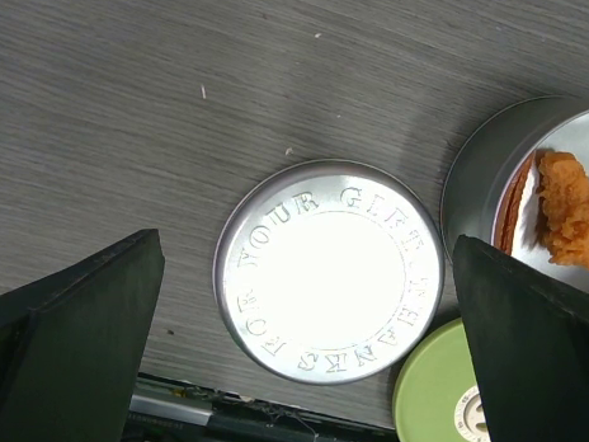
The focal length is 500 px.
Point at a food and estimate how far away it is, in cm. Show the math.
Pixel: (585, 235)
Endpoints: (579, 163), (587, 268)
Size in pixels = √((587 - 579)² + (268 - 163)²) = 105 px
Actual size ≈ 5.9 cm
Distance = focal length × actual size / size in pixels = 500 × 5.9 / 105 = 28.1 cm
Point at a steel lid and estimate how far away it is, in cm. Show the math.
Pixel: (329, 269)
Endpoints: (226, 323), (431, 220)
Size in pixels = √((431 - 226)² + (323 - 220)²) = 229 px
Actual size ≈ 12.9 cm
Distance = focal length × actual size / size in pixels = 500 × 12.9 / 229 = 28.2 cm
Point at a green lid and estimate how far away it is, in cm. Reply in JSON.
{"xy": [438, 418], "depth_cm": 30.6}
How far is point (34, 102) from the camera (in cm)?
25.4
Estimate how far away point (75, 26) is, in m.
0.250
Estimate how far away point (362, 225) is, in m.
0.275
